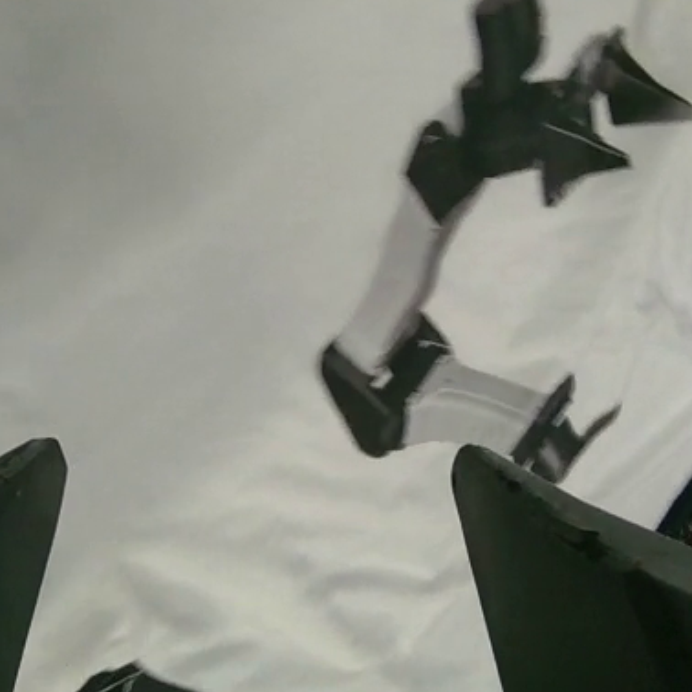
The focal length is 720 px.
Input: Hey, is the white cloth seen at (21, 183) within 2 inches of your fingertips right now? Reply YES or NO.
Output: NO
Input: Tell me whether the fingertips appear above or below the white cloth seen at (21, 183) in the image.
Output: below
